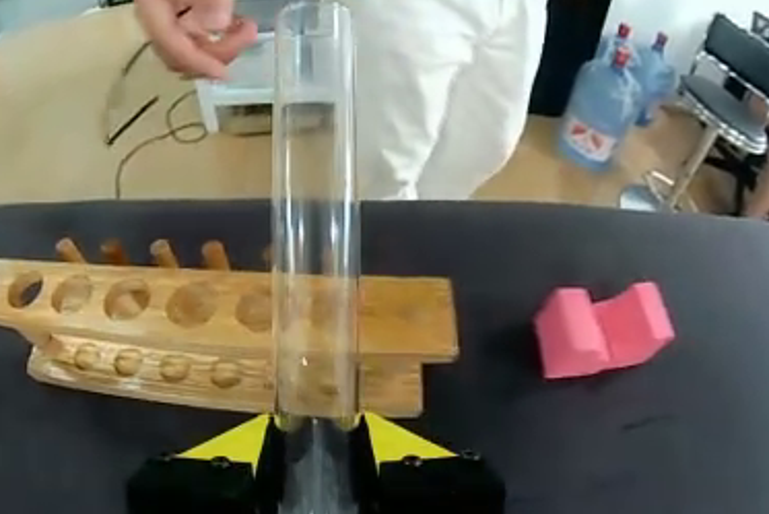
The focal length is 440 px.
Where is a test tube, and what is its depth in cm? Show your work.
Pixel: (318, 234)
Edge pixels: (275, 343), (357, 343)
Size in pixels = 357 - 275 = 82 px
Actual size ≈ 2.0 cm
Distance = focal length · actual size / size in pixels = 440 · 2.0 / 82 = 10.7 cm
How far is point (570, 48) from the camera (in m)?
1.362
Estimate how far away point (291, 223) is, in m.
0.104
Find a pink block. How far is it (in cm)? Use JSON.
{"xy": [633, 316], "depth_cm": 22.0}
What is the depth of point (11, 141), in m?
1.691
